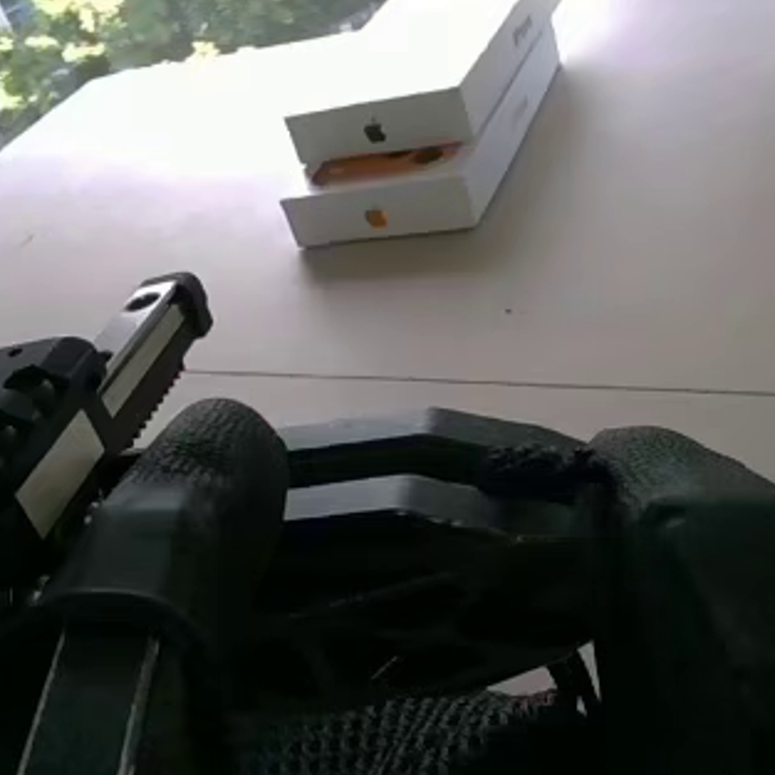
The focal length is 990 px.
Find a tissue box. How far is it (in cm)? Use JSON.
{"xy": [437, 186], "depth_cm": 40.4}
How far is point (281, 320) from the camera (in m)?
0.41
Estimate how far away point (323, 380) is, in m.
0.36
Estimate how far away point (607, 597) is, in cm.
8.0
